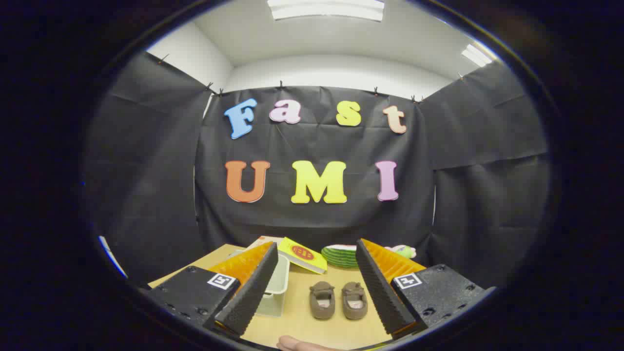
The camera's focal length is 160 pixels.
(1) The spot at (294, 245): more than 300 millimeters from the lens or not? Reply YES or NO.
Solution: YES
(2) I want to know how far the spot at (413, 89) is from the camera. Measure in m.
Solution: 1.121 meters
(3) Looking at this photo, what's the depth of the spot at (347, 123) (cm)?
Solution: 103.9 centimeters
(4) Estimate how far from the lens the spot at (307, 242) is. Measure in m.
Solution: 0.918 meters
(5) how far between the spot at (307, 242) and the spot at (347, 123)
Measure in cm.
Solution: 95.8 centimeters
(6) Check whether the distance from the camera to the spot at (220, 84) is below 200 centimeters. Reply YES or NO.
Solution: YES
